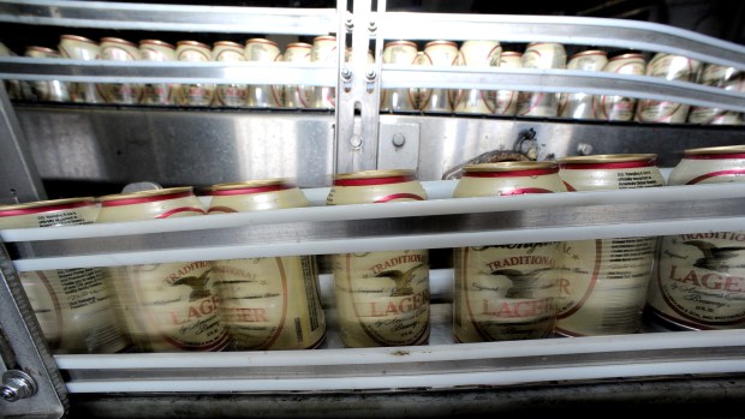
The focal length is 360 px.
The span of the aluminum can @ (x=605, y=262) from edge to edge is six centimetres.
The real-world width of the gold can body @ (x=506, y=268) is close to six centimetres.
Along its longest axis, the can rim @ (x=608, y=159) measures six centimetres.
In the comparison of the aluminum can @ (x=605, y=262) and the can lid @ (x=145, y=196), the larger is the aluminum can.
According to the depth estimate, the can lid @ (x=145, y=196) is twenty-two centimetres from the camera.
